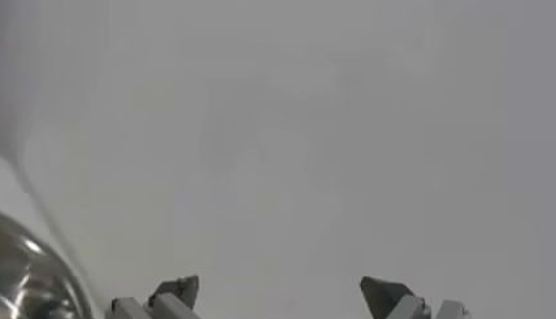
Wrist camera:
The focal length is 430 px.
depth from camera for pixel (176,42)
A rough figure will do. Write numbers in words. sixty-one centimetres
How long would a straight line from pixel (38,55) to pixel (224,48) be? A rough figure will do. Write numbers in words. forty-six centimetres
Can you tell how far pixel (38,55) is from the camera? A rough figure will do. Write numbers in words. eighty centimetres
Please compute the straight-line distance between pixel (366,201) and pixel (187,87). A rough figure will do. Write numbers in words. thirty centimetres
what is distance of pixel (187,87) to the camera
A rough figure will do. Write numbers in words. fifty-eight centimetres
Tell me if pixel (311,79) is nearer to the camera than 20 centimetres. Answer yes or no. no
